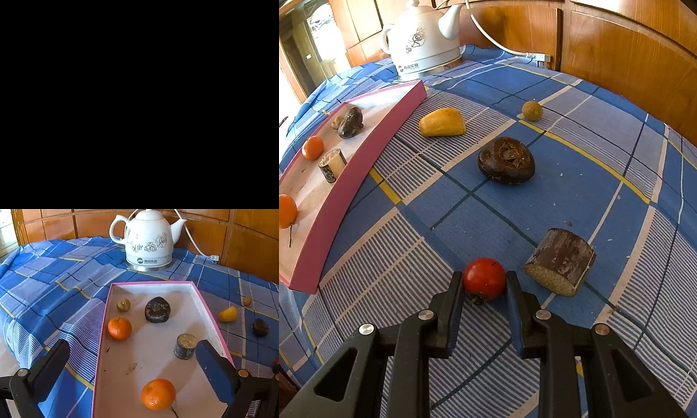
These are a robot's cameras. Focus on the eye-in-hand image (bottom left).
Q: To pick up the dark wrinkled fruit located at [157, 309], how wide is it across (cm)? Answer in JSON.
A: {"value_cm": 4.6}
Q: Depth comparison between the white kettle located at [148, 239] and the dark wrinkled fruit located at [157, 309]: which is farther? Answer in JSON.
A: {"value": "white kettle"}
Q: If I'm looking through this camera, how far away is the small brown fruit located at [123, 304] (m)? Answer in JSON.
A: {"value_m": 0.287}
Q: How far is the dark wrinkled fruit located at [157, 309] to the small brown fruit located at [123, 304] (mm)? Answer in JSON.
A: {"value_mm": 65}
